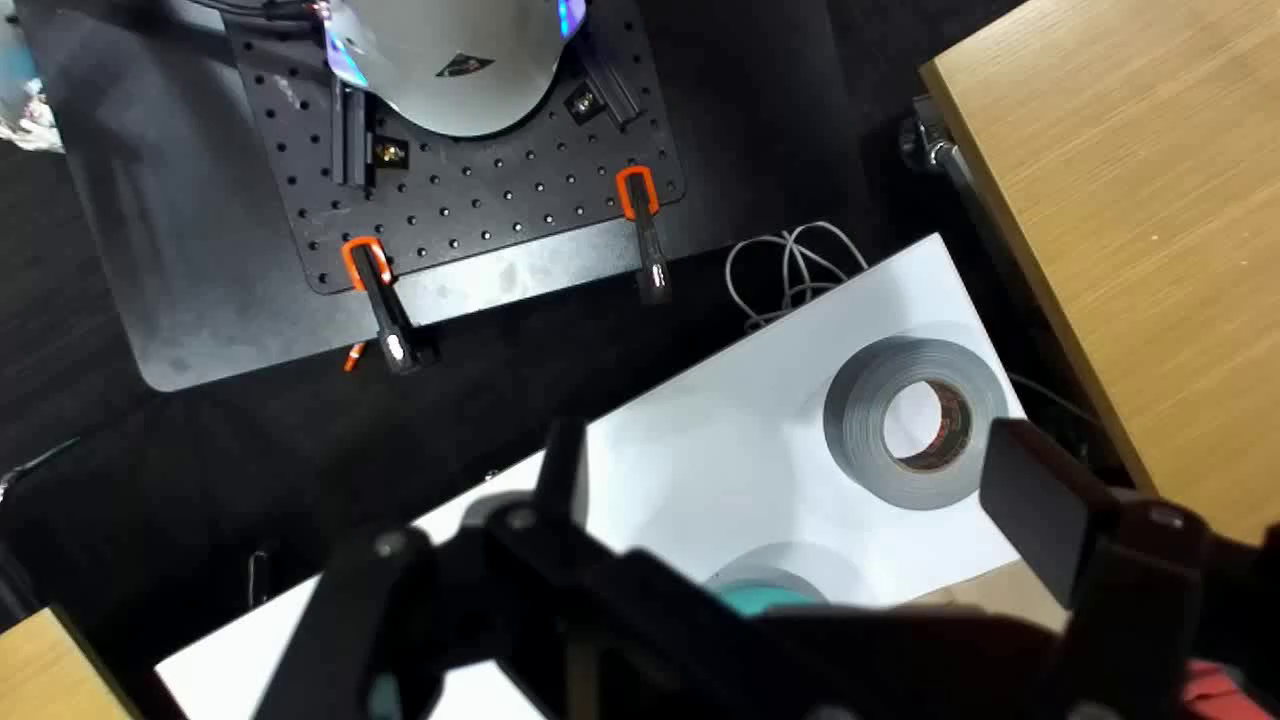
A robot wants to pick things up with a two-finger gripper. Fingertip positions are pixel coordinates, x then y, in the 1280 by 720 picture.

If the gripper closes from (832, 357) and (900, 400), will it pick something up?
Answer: Yes

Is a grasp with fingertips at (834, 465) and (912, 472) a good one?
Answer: No

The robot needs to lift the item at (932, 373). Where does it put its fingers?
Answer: [[806, 418], [896, 400]]

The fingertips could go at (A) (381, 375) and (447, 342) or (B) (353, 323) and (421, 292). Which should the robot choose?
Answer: B

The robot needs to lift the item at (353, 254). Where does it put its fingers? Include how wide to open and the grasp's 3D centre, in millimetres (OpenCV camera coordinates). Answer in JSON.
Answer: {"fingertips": [[362, 313], [412, 297]], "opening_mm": 39, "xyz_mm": [-196, -44, 555]}

